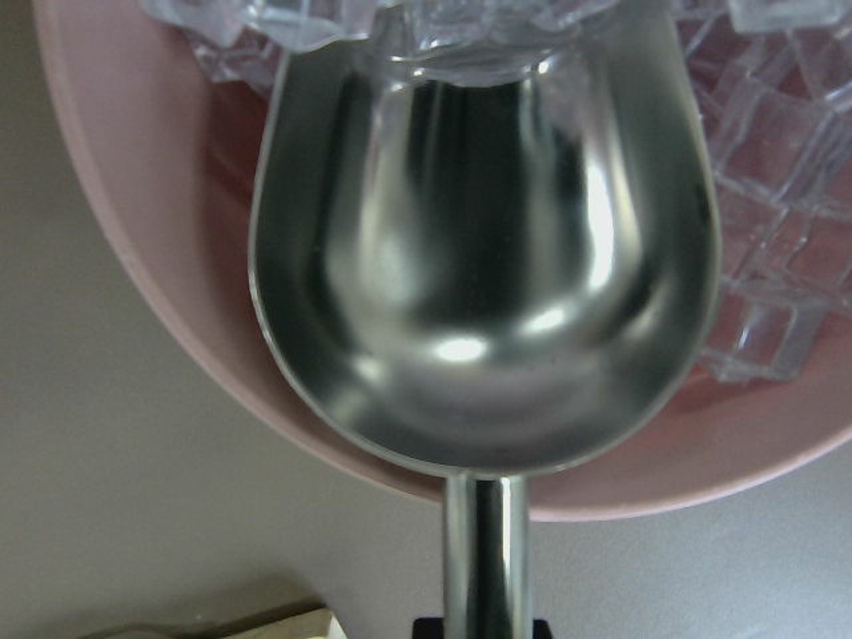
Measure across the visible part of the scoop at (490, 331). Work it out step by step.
Physical span ≈ 9.2 cm
Edges: (278, 363), (714, 299)
Apparent span = √((714 - 278)² + (363 - 299)²) = 441 px
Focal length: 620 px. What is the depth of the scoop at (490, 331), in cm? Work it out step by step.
Depth = focal length × physical span / apparent span = 620 × 9.2 / 441 = 12.9 cm
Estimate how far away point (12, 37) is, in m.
0.193
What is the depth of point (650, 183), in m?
0.136
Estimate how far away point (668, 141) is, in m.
0.135
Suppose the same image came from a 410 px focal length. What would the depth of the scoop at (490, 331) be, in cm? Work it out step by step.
Depth = focal length × physical span / apparent span = 410 × 9.2 / 441 = 8.6 cm
